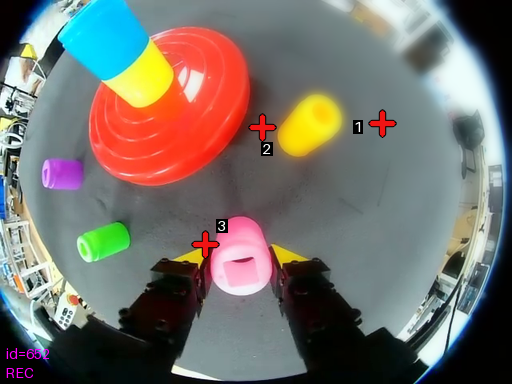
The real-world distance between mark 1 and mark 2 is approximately 5 inches.
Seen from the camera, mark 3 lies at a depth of 5 inches.
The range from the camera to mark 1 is 5 inches.
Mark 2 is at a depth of 5 inches.
